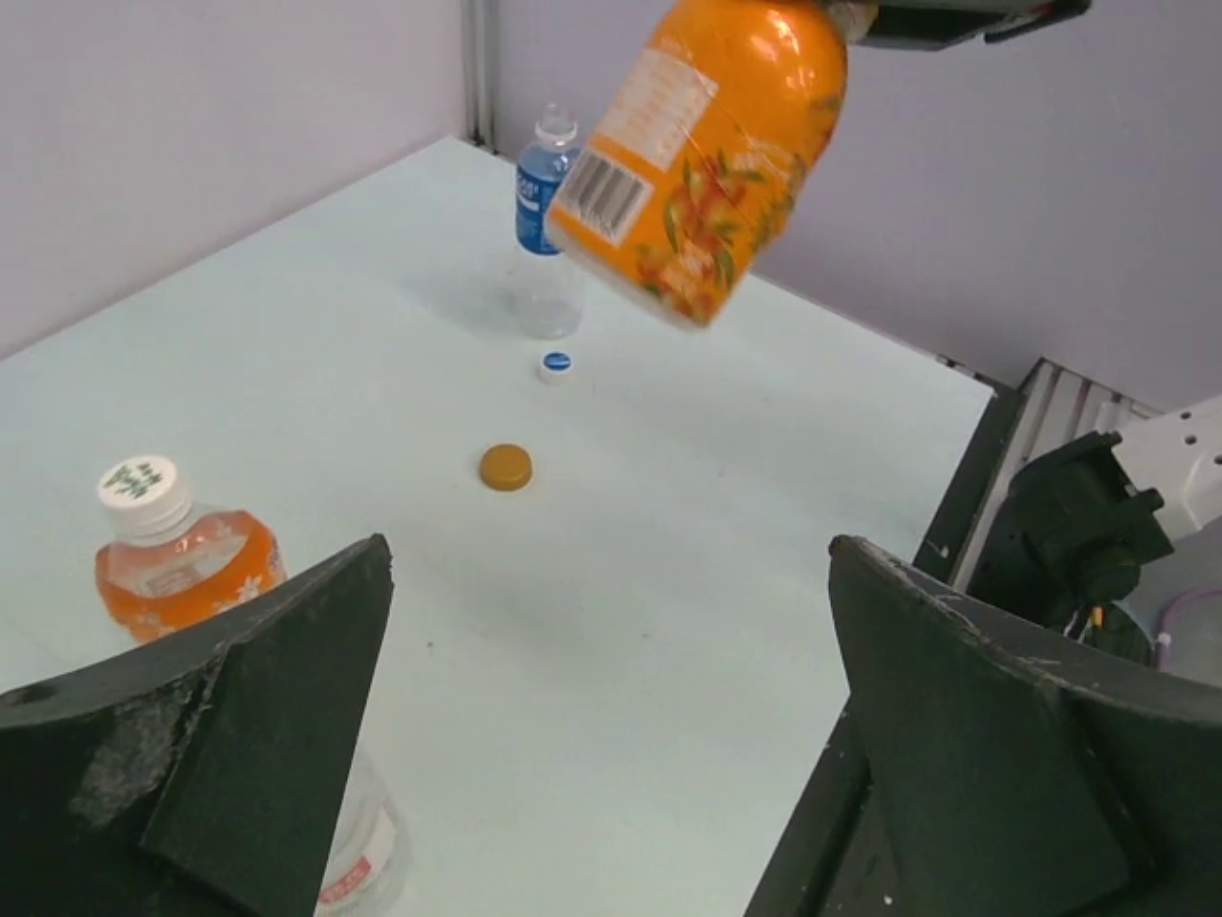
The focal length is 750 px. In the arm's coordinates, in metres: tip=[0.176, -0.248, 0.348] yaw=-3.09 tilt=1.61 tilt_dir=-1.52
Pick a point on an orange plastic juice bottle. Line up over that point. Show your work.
Orange plastic juice bottle: pixel (690, 172)
Going straight down, the gripper lands at: (552, 912)
Error right in the image ≈ 0.019 m
Error up in the image ≈ 0.105 m
Image right, in the arm's axes = (cos(yaw), sin(yaw)) = (cos(-3.09), sin(-3.09)) = (-0.999, -0.052)
Image up, in the arm's axes = (-sin(yaw), cos(yaw)) = (0.052, -0.999)
Move = error right × image right + error up × image up = 0.019 × (-0.999, -0.052) + 0.105 × (0.052, -0.999) = (-0.014, -0.106) m
Target = tip + move = (0.176, -0.248) + (-0.014, -0.106) = (0.162, -0.354) m
Length of the move = √((-0.014)² + (-0.106)²) = 0.107 m
Lined up to begin with (within 0.02 m)? 0.107 ≥ 0.02, so no
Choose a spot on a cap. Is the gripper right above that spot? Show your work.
Cap: pixel (142, 491)
Going straight down, the gripper lands at: (552, 912)
Error right in the image ≈ -0.170 m
Error up in the image ≈ 0.098 m
Image right, in the arm's axes = (cos(yaw), sin(yaw)) = (cos(-3.09), sin(-3.09)) = (-0.999, -0.052)
Image up, in the arm's axes = (-sin(yaw), cos(yaw)) = (0.052, -0.999)
Move = error right × image right + error up × image up = -0.170 × (-0.999, -0.052) + 0.098 × (0.052, -0.999) = (0.175, -0.089) m
Target = tip + move = (0.176, -0.248) + (0.175, -0.089) = (0.351, -0.337) m
Length of the move = √(0.175² + (-0.089)²) = 0.196 m
Lined up (within 0.02 m)? 0.196 ≥ 0.02, so no
